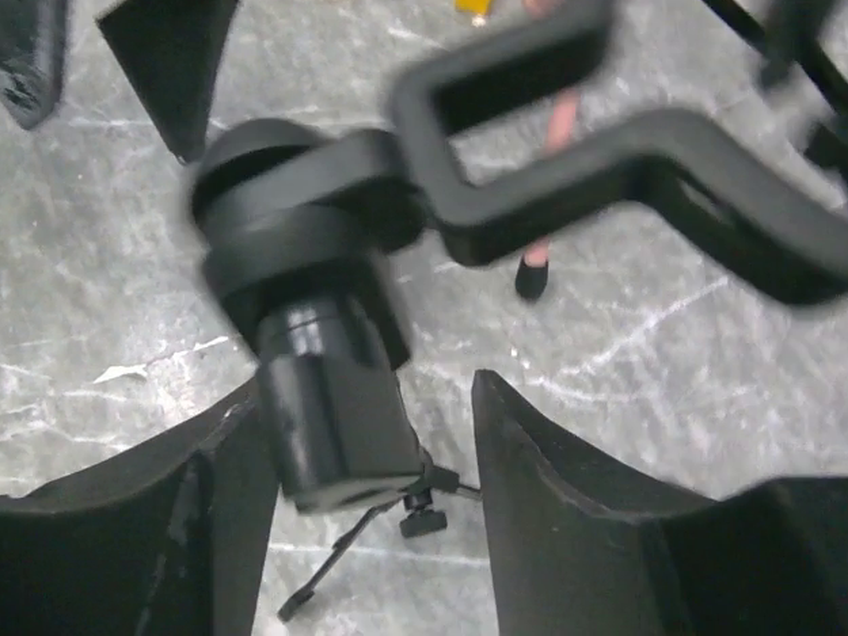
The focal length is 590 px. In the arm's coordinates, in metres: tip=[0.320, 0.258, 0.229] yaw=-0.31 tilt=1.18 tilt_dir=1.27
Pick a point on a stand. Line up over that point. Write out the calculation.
Stand: pixel (425, 521)
Spot straight below the gripper: (401, 449)
Offset right in the picture ≈ 0.013 m
Offset up in the picture ≈ -0.039 m
Picture right, in the arm's axes = (cos(yaw), sin(yaw)) = (cos(-0.31), sin(-0.31)) = (0.952, -0.305)
Picture up, in the arm's axes = (-sin(yaw), cos(yaw)) = (0.305, 0.952)
Move = offset right * picture right + offset up * picture up = 0.013 * (0.952, -0.305) + (-0.039) * (0.305, 0.952) = (0.000, -0.041) m
Target = tip + move = (0.320, 0.258) + (0.000, -0.041) = (0.320, 0.217) m
Distance to move = sqrt(0.000^2 + (-0.041)^2) = 0.041 m
Lined up before moving (within 0.02 m)? 0.041 >= 0.02, so no
